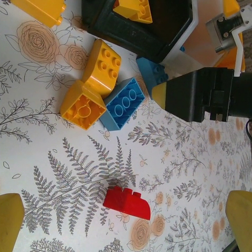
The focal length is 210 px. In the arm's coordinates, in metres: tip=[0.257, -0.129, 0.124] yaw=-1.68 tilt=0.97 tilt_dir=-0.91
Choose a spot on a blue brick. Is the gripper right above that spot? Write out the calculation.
Blue brick: at (123, 102)
Spot straight below the gripper: (28, 183)
Offset right in the image ~ 0.097 m
Offset up in the image ~ 0.085 m
Image right, in the arm's axes = (cos(yaw), sin(yaw)) = (cos(-1.68), sin(-1.68)) = (-0.109, -0.994)
Image up, in the arm's axes = (-sin(yaw), cos(yaw)) = (0.994, -0.109)
Move = offset right * image right + offset up * image up = 0.097 * (-0.109, -0.994) + 0.085 * (0.994, -0.109) = (0.074, -0.106) m
Goal = tip + move = (0.257, -0.129) + (0.074, -0.106) = (0.331, -0.235) m
Distance to move = sqrt(0.074**2 + (-0.106)**2) = 0.129 m
Lined up (within 0.02 m)? 0.129 >= 0.02, so no
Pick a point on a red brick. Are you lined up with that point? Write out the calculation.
Red brick: at (126, 202)
Spot straight below the gripper: (28, 183)
Offset right in the image ~ 0.089 m
Offset up in the image ~ -0.024 m
Image right, in the arm's axes = (cos(yaw), sin(yaw)) = (cos(-1.68), sin(-1.68)) = (-0.109, -0.994)
Image up, in the arm's axes = (-sin(yaw), cos(yaw)) = (0.994, -0.109)
Move = offset right * image right + offset up * image up = 0.089 * (-0.109, -0.994) + (-0.024) * (0.994, -0.109) = (-0.034, -0.086) m
Goal = tip + move = (0.257, -0.129) + (-0.034, -0.086) = (0.223, -0.215) m
Distance to move = sqrt((-0.034)**2 + (-0.086)**2) = 0.092 m
Lined up (within 0.02 m)? 0.092 >= 0.02, so no
